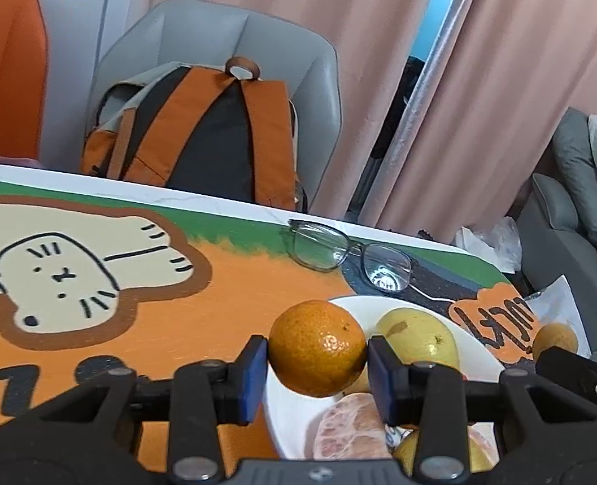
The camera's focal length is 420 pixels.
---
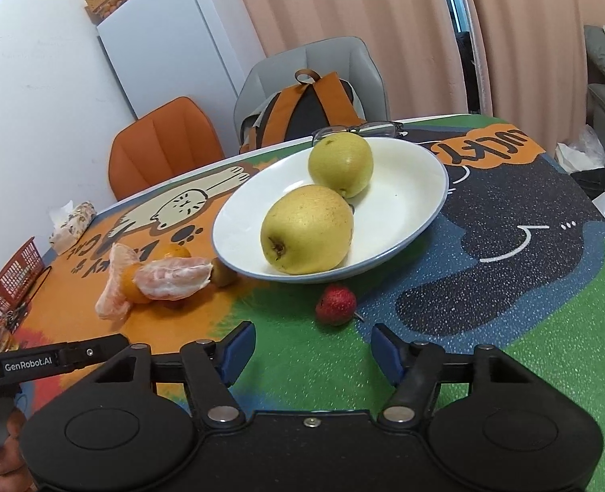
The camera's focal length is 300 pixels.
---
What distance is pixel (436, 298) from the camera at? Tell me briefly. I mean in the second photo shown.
0.177m from the camera.

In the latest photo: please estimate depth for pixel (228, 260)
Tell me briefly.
0.214m or so.

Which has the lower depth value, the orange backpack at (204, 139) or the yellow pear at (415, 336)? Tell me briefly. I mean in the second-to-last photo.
The yellow pear, I think.

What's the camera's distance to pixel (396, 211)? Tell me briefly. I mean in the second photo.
Maybe 0.246m.

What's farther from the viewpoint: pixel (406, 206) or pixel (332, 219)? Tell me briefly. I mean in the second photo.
Looks like pixel (406, 206).

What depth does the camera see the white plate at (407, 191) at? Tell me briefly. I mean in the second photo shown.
Estimated at 0.253m.

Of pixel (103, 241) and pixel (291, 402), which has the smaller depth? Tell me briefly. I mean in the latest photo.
I'd say pixel (291, 402).

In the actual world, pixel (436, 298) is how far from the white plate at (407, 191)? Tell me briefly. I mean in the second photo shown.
~0.112m

